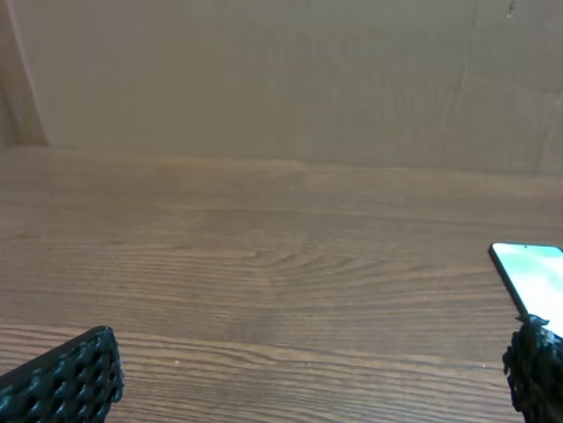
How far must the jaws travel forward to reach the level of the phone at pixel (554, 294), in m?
0.208 m
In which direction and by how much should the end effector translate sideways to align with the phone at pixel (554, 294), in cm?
23.0 cm to the right
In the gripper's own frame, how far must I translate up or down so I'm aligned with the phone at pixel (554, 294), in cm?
14.8 cm down
